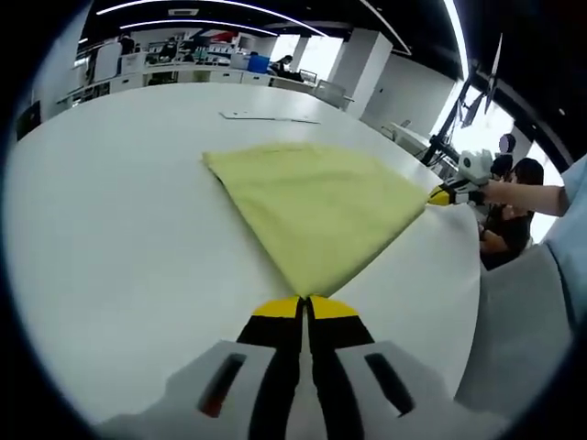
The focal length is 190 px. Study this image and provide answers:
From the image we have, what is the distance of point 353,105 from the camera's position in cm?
373.4

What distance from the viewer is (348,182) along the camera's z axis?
281 mm

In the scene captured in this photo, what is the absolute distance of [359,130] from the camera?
66.3 centimetres

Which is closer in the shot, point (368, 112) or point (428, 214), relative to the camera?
point (428, 214)

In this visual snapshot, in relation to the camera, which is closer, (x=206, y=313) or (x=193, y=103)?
(x=206, y=313)

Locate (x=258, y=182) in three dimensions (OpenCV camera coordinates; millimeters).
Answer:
(-52, -38, 219)

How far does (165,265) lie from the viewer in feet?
0.38

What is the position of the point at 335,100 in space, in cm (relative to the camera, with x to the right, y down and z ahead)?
(48.5, -171.5, 250.0)

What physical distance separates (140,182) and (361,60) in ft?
15.11

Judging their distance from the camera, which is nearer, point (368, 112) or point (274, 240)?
point (274, 240)

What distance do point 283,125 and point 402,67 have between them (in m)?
5.30

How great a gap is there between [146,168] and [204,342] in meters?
0.21

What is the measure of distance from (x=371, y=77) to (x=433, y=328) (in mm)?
4744

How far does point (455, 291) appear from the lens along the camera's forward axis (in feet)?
0.64

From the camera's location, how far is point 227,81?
1.71 meters

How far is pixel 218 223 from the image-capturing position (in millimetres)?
163

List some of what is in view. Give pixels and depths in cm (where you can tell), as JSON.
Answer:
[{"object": "yellow garment", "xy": [317, 197], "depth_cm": 22.6}, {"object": "white table", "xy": [110, 229]}]

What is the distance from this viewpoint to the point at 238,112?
0.40 metres
